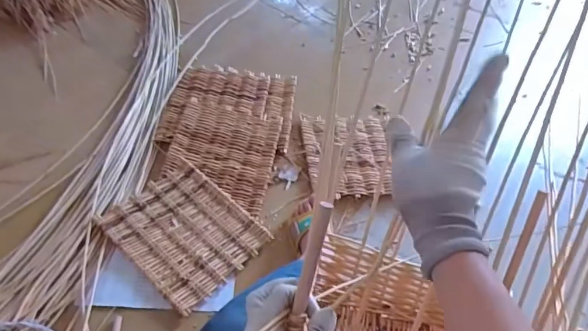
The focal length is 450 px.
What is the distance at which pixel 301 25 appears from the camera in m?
1.572

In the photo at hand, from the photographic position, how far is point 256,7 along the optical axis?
1.588 metres

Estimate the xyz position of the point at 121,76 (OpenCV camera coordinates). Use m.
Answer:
(-0.518, -0.267, 1.342)

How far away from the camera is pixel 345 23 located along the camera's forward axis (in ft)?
5.316

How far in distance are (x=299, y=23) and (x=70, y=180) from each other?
0.933 meters

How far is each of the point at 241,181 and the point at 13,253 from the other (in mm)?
504

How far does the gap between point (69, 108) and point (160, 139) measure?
0.995ft

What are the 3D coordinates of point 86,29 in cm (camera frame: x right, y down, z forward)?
(-65.8, -43.1, 142.1)

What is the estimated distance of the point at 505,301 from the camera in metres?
0.323

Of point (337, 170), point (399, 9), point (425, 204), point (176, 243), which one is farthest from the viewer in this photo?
point (399, 9)

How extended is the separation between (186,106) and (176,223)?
0.347m

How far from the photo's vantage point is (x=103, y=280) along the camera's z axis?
896mm

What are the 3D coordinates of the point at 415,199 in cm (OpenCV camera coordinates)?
(10.3, 2.9, 38.5)

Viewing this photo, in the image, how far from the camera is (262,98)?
49.82 inches

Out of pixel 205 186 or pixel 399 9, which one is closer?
pixel 205 186

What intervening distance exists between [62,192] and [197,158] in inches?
12.41

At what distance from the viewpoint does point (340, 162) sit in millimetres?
1111

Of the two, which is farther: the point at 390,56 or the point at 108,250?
the point at 390,56

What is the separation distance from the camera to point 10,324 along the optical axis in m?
0.805

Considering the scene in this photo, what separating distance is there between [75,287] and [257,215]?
40.6 cm

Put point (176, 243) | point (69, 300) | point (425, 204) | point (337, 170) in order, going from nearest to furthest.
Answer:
1. point (425, 204)
2. point (69, 300)
3. point (176, 243)
4. point (337, 170)

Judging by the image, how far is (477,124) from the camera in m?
0.395

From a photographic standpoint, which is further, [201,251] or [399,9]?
[399,9]
